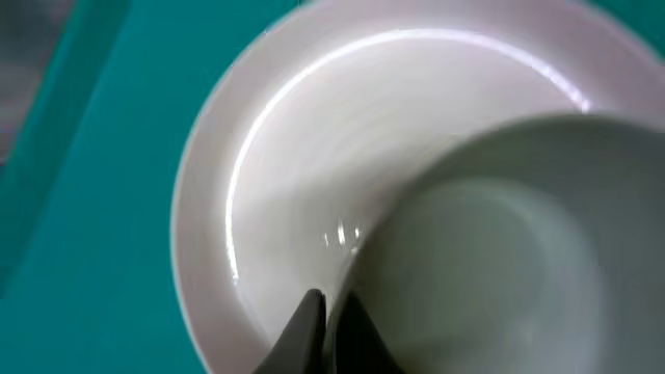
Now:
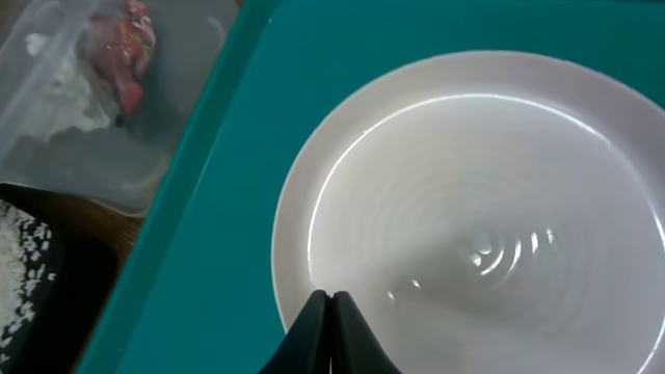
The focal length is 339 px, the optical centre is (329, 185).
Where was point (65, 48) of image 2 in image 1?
out of view
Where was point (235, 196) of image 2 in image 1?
[133, 144]
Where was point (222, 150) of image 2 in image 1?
[116, 77]
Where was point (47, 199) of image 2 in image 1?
out of view
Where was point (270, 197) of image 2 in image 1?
[179, 149]
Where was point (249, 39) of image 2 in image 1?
out of view
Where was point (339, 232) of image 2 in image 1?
[264, 203]
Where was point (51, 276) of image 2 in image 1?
out of view
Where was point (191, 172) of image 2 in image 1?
[71, 106]
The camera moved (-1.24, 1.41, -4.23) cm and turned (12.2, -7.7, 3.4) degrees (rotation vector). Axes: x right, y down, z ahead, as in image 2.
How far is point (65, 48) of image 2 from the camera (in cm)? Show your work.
Same point in image 1: out of view, so can't triangulate
Depth by eye ≈ 29.6 cm
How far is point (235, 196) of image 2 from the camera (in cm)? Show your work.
Same point in image 1: (133, 144)
Lens distortion: small
Corrected for the turn = (133, 144) rotated by (-12.2, 7.7, -3.4) degrees = (190, 227)
Shift in x = 190 - 235 = -45 px
Pixels from centre = 190 - 329 = -139 px
Depth = (focal length × move right - pixels from centre × move ahead) / shift = (339 × (-1.24) - (-139) × (-4.23)) / (-45) = (-420.36 - 587.97) / (-45) = -1008.33 / (-45) = 22.4 cm
